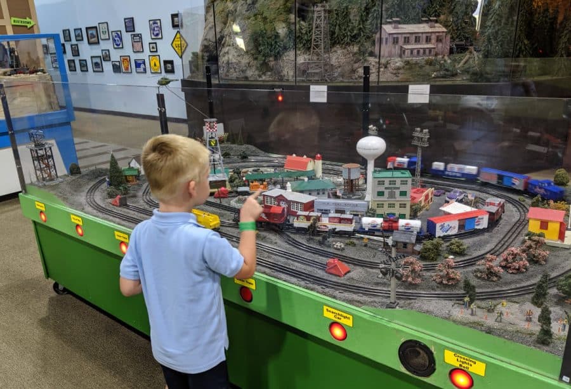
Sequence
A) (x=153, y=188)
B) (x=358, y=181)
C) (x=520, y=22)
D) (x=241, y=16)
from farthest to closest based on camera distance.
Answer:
(x=241, y=16)
(x=520, y=22)
(x=358, y=181)
(x=153, y=188)

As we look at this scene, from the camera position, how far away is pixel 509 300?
4.49ft

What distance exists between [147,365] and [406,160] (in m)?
1.88

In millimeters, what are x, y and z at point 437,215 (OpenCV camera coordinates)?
(641, 88, 1876)

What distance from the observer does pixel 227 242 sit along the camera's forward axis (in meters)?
1.36

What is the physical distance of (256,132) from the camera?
9.00 ft

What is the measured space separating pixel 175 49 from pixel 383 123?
23.3 feet

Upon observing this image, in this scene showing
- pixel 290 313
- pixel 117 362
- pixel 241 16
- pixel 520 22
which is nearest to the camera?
pixel 290 313

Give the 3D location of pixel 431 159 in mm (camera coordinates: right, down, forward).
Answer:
(720, -172, 2188)

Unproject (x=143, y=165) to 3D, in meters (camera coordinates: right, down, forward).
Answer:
(-0.42, -0.09, 1.31)

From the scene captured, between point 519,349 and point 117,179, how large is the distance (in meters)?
2.24

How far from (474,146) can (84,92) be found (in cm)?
234

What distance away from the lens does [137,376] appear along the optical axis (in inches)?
99.3

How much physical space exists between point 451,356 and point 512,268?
1.31ft

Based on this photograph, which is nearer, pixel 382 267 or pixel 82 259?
pixel 382 267

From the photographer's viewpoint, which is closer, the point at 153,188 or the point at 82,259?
the point at 153,188

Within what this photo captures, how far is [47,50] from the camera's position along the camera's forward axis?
19.2ft

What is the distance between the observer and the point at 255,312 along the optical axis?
191 cm

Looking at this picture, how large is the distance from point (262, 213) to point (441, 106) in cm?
94

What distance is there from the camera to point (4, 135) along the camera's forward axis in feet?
17.7

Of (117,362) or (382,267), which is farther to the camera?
(117,362)

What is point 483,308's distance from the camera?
1.36 metres

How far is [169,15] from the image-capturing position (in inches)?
331
